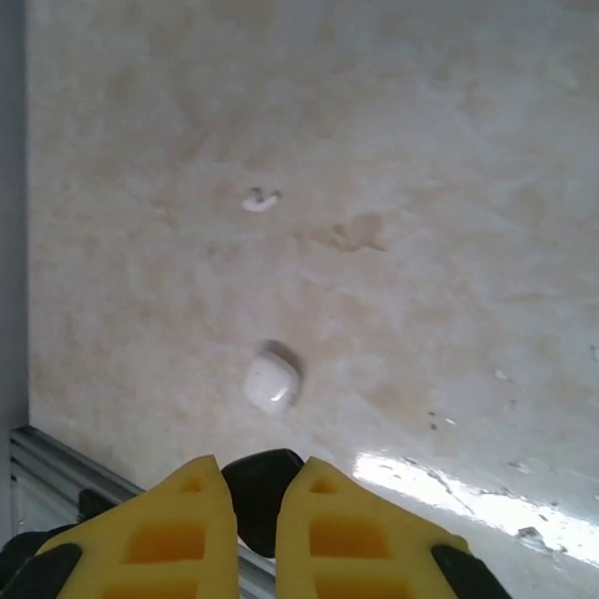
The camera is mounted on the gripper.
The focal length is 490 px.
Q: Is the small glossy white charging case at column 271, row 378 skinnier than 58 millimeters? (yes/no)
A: yes
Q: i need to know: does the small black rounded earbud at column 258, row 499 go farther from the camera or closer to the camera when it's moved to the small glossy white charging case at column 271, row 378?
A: farther
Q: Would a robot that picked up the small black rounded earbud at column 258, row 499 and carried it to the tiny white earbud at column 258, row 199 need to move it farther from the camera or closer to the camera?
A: farther
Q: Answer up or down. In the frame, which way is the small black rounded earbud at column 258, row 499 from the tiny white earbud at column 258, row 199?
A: down
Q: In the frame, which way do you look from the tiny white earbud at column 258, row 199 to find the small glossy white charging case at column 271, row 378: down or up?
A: down
